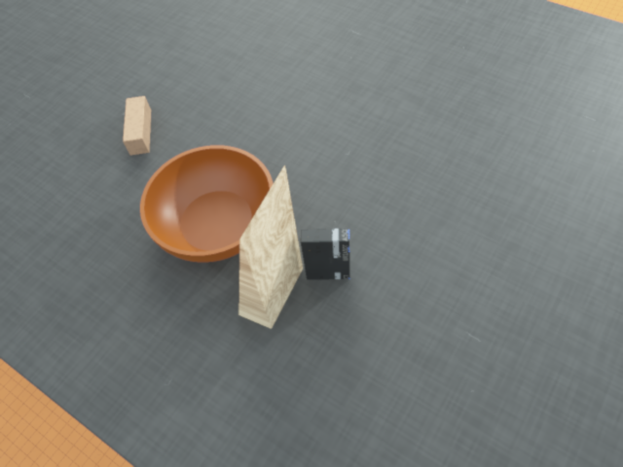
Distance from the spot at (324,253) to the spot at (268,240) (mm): 89 mm
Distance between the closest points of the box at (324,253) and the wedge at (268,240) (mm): 5 mm
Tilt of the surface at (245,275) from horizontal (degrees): 90°
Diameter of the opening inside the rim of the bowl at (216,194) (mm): 140 mm
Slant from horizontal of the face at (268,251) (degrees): 90°
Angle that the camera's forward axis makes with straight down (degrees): 32°
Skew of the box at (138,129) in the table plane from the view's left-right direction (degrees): 83°
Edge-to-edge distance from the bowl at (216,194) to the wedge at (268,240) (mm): 19 mm
